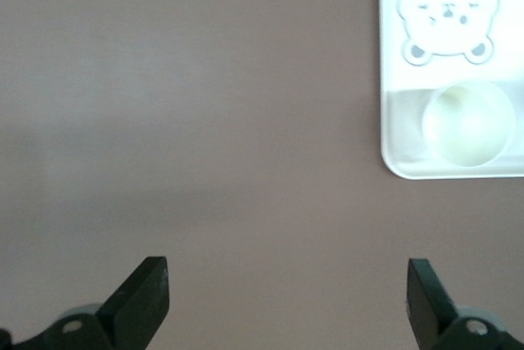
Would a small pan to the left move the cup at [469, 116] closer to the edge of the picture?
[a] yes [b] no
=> a
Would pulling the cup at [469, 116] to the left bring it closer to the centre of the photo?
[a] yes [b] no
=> a
